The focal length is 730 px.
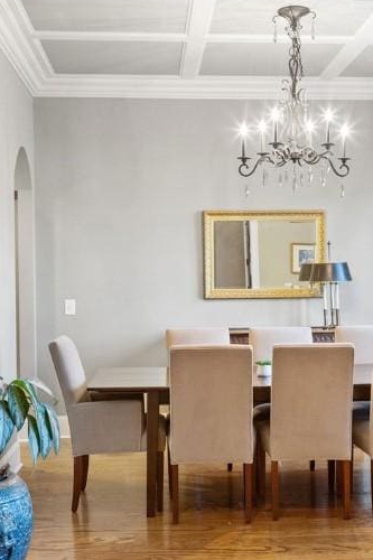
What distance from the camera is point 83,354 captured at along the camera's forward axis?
19.8 feet

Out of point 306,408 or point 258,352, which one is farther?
point 258,352

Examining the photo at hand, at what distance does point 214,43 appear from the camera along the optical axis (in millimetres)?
5020

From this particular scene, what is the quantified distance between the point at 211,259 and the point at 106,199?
0.98 metres

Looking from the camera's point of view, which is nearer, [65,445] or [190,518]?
[190,518]

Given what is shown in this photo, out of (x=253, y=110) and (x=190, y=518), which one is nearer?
(x=190, y=518)

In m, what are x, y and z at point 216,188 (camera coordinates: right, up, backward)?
(0.25, 0.76, -6.07)

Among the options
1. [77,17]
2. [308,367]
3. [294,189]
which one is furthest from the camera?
[294,189]

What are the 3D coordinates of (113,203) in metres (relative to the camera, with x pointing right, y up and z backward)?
(-0.60, 0.63, -6.04)

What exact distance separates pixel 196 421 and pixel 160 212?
2.65 meters

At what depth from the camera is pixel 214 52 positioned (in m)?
5.24

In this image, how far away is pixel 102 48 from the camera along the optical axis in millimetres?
5186

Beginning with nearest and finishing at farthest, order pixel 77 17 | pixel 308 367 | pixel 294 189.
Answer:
pixel 308 367
pixel 77 17
pixel 294 189

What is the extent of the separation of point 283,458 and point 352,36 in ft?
9.39

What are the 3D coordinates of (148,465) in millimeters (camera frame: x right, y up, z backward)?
(-202, -989, -3915)

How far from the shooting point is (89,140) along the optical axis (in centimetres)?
601

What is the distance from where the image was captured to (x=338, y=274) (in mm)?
5560

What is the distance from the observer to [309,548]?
11.2ft

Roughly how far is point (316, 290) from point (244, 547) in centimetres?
298

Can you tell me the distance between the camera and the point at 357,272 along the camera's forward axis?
6126 mm

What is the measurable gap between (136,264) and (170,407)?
8.02 feet

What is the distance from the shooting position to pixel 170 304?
607 centimetres

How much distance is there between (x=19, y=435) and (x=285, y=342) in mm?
2201
